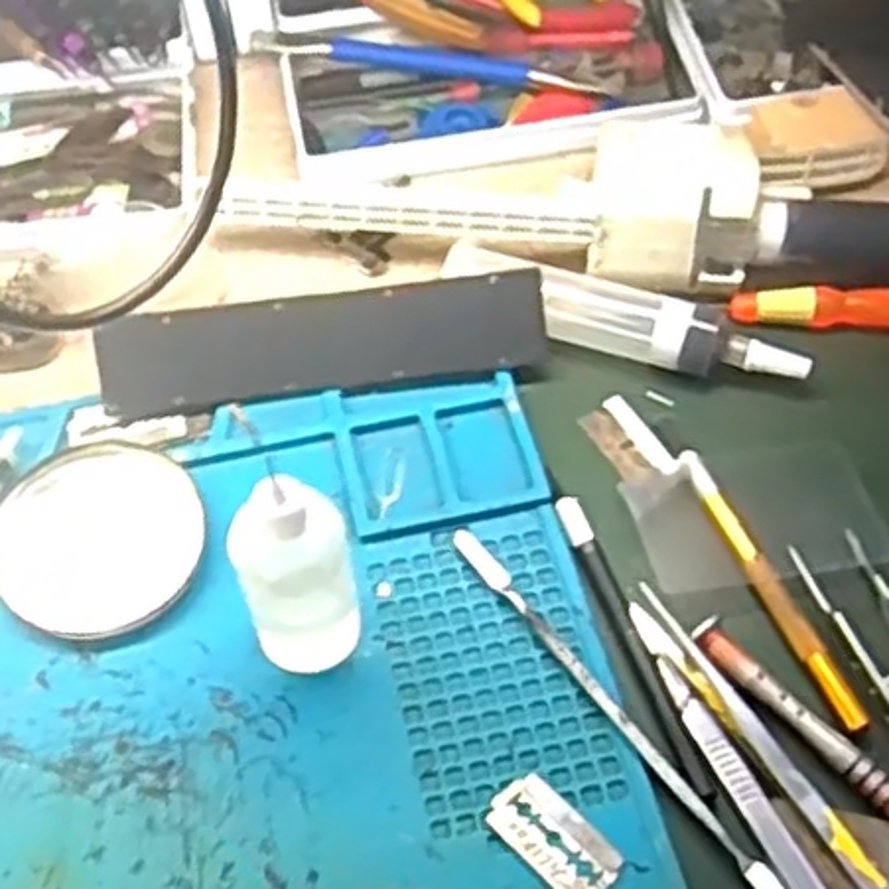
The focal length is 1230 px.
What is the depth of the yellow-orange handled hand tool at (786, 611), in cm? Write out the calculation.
Edges: (680, 454), (864, 734)
Actual size across the view ≈ 11.4 cm
Size in the image = √((864 − 680)² + (734 − 454)²) = 335 px
Distance = focal length × actual size / size in the image = 1230 × 11.4 / 335 = 41.9 cm
